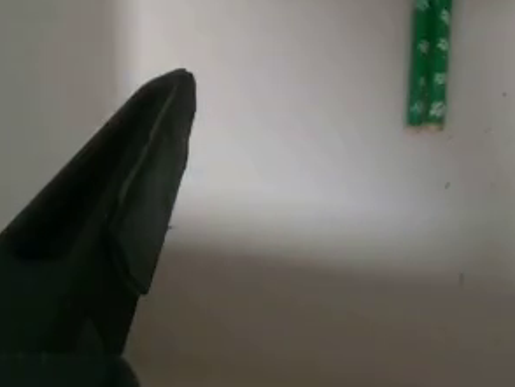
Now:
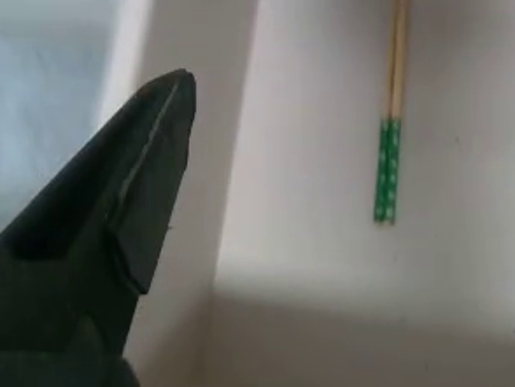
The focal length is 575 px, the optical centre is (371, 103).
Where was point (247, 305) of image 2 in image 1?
[206, 248]
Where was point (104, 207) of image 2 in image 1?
on the gripper
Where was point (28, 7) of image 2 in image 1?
out of view
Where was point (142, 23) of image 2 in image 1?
out of view
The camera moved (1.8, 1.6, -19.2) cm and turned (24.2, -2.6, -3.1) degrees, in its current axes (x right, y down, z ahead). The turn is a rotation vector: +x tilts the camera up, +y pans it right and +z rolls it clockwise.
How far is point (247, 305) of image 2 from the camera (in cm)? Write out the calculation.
In image 1: (206, 248)
Lens distortion: small
With the camera's turn undone = (206, 248) rotated by (-24.2, 2.6, 3.1) degrees = (183, 541)
Shift in y = 541 - 305 = 236 px
Pixels from centre = 541 - 103 = 438 px
Depth = (focal length * move down - pixels from centre * move ahead) / shift = (575 * 1.6 - 438 * (-19.2)) / 236 = (920 - (-8409.6)) / 236 = 9329.6 / 236 = 39.5 cm
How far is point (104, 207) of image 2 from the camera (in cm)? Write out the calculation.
In image 1: it moves with the camera, so can't triangulate
Depth by eye ≈ 8.5 cm
